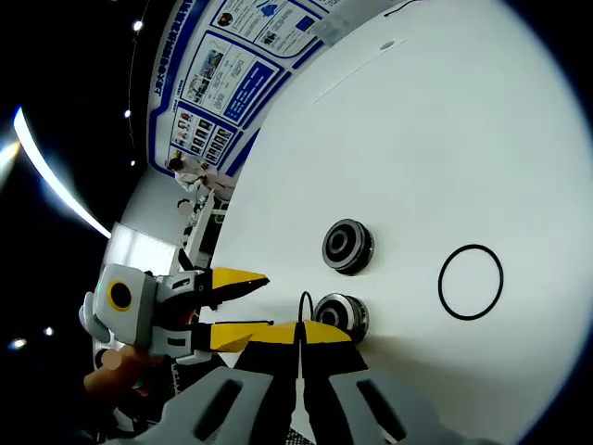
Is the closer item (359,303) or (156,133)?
(359,303)

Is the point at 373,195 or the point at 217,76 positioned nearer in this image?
the point at 373,195

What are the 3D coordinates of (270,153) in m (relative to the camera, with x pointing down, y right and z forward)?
(-0.214, -0.085, 0.514)

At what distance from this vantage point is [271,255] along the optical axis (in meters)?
0.280

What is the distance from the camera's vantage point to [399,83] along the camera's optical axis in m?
0.182

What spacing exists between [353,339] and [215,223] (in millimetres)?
2020

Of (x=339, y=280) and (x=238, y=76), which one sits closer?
(x=339, y=280)

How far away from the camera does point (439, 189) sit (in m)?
0.114

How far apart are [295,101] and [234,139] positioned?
2.527 m

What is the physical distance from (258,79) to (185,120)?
1.370 m

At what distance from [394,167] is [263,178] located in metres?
0.362

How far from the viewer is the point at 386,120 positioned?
0.183 meters

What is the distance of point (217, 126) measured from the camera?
7.984 ft

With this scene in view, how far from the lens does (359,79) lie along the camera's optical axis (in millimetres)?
274

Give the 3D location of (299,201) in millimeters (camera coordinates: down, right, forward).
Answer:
(-40, -1, 274)

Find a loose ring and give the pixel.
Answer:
[472,281]

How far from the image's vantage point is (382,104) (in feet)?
0.655

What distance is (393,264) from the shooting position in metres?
0.128
